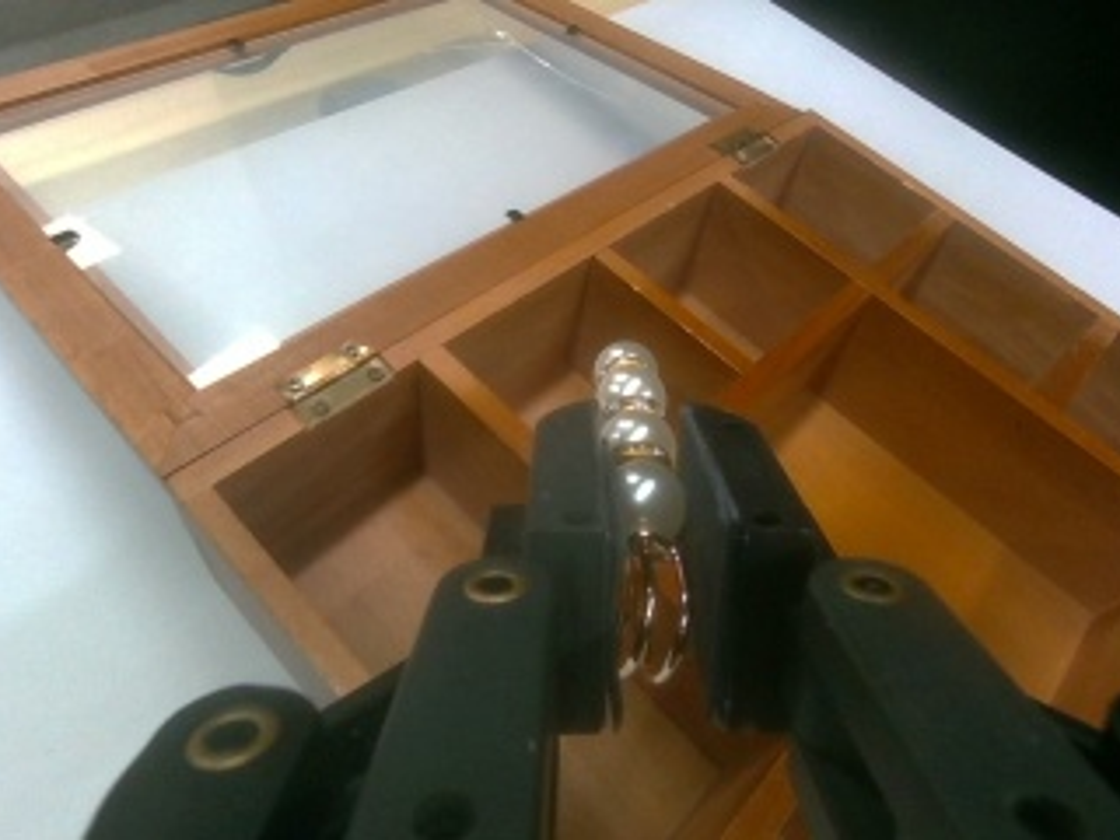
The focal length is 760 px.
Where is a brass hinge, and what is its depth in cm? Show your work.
Pixel: (348, 376)
Edges: (291, 408), (378, 355)
Size in the image = √((378 - 291)² + (408 - 355)²) = 102 px
Actual size ≈ 2.4 cm
Distance = focal length · actual size / size in the image = 760 · 2.4 / 102 = 17.9 cm
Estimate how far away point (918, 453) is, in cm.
25.5
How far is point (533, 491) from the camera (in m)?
0.086
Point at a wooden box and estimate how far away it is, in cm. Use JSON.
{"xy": [1016, 456], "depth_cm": 23.1}
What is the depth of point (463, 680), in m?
0.060
